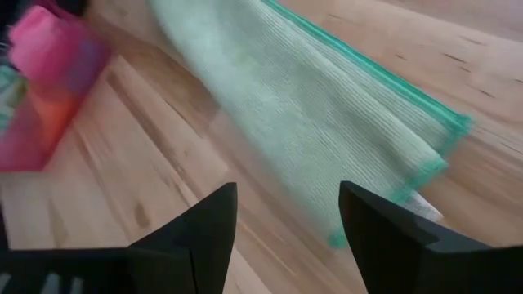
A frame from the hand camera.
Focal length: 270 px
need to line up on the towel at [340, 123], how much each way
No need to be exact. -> 4 centimeters to the right, 1 centimeter up
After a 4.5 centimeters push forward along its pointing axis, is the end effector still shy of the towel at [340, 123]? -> yes
